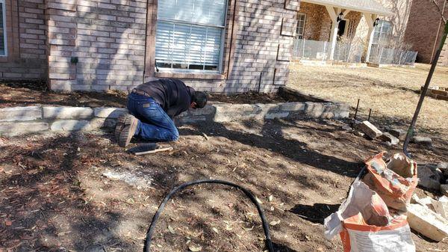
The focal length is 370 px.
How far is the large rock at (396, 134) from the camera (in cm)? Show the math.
Opposite edges: (388, 129), (404, 139)
True size ≈ 32.9 cm
Size in the image = √((404 - 388)² + (139 - 129)²) = 19 px
Depth = focal length × true size / size in the image = 370 × 32.9 / 19 = 640.7 cm
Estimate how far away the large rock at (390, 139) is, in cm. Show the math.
Opposite edges: (381, 133), (398, 144)
True size ≈ 33.0 cm
Size in the image = √((398 - 381)² + (144 - 133)²) = 20 px
Depth = focal length × true size / size in the image = 370 × 33.0 / 20 = 610.5 cm
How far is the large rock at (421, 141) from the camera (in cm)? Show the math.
Opposite edges: (411, 139), (432, 142)
True size ≈ 36.9 cm
Size in the image = √((432 - 411)² + (142 - 139)²) = 21 px
Depth = focal length × true size / size in the image = 370 × 36.9 / 21 = 650.1 cm
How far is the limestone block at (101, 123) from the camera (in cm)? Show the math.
Opposite edges: (89, 122), (116, 122)
True size ≈ 36.6 cm
Size in the image = 116 - 89 = 27 px
Depth = focal length × true size / size in the image = 370 × 36.6 / 27 = 501.6 cm
